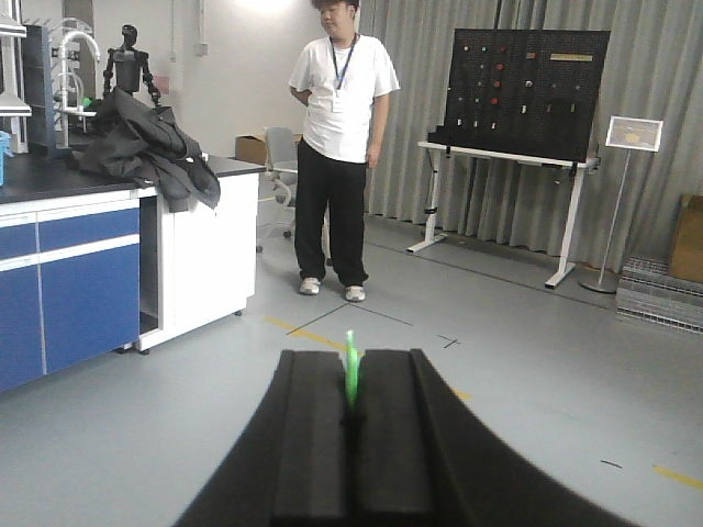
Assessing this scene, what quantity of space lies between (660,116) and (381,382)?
4.108 m

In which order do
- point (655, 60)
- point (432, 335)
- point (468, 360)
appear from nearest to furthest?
point (468, 360), point (432, 335), point (655, 60)

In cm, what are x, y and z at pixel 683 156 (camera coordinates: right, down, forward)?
(217.8, -59.5, 359.1)

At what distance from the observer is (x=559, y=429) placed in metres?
1.936

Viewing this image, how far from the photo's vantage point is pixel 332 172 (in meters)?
2.774

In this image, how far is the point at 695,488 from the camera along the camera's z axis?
168.9 cm

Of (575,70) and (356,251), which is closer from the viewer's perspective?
(356,251)

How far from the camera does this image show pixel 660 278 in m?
3.264

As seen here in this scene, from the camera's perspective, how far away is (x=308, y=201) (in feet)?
9.514

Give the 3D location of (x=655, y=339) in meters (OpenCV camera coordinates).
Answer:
(1.553, 0.476, 2.803)

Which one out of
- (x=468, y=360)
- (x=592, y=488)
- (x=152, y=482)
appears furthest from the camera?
(x=468, y=360)

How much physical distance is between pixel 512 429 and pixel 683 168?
2.621 metres

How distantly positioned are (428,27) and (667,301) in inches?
105.04

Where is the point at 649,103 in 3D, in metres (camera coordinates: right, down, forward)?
(1.940, -0.935, 3.564)

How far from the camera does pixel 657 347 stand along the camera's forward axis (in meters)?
2.715

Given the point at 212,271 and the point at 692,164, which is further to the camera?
the point at 692,164

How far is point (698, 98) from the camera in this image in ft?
11.403

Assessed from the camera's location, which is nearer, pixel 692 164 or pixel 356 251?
pixel 356 251

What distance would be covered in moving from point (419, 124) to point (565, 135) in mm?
1450

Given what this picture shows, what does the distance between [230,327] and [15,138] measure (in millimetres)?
1164

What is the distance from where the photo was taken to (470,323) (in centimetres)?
279.8

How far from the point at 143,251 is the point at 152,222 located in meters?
0.148

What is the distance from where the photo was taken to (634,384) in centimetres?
231.5
